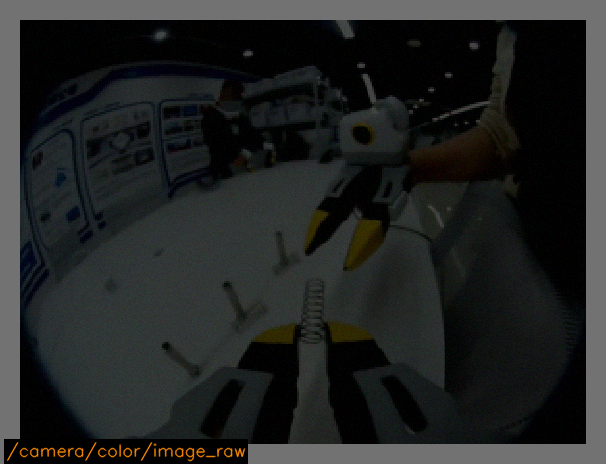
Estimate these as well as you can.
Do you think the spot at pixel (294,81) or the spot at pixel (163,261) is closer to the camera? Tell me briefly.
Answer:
The spot at pixel (163,261) is closer to the camera.
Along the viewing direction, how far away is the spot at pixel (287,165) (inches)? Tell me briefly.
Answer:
The camera is 60.8in from the spot at pixel (287,165).
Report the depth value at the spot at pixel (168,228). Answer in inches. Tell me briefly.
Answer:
20.8in or so.
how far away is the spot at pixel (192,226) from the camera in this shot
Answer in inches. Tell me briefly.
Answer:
Looks like 20.2in.
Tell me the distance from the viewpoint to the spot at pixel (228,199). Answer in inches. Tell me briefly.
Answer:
The depth is 28.8in.
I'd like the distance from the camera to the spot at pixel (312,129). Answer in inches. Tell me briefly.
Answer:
It's 93.6in away.
